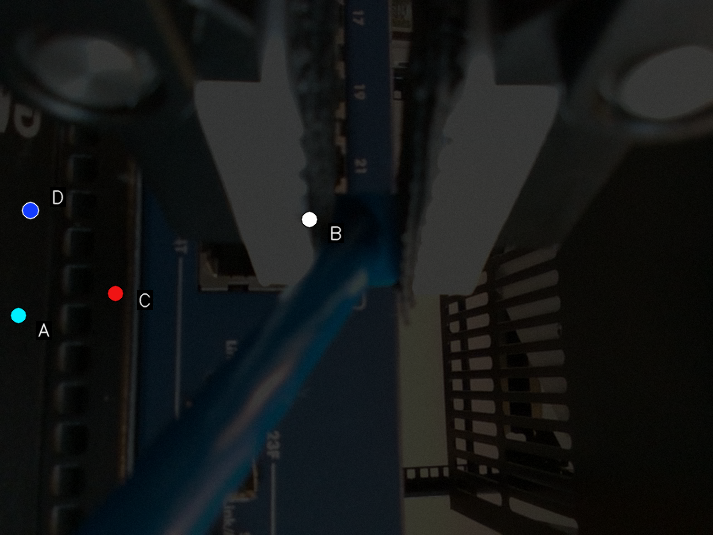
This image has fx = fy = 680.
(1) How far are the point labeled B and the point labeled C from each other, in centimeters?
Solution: Around 3.4 cm
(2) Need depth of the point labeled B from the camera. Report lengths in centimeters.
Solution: Around 8.9 cm
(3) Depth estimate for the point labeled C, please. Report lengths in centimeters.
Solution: Around 10.2 cm
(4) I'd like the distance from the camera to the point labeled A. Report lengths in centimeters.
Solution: Around 9.7 cm
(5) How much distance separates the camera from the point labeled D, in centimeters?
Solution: Around 10.1 cm
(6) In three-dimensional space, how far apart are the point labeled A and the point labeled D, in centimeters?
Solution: Around 1.6 cm
